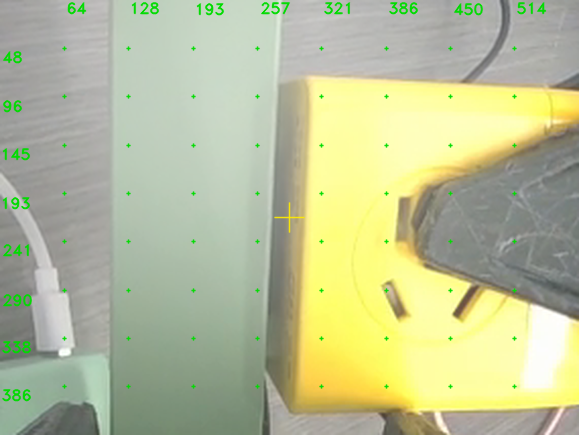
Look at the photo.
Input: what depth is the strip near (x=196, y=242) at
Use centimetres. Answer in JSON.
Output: {"estimate_cm": 13.5}
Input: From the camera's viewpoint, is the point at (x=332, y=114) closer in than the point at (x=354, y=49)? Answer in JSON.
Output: {"estimate": true}
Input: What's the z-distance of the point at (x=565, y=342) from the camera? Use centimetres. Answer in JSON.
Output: {"estimate_cm": 14.9}
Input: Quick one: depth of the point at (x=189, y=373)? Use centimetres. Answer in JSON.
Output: {"estimate_cm": 13.8}
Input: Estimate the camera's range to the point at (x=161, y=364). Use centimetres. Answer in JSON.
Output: {"estimate_cm": 13.7}
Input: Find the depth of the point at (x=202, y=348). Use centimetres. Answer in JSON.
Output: {"estimate_cm": 13.8}
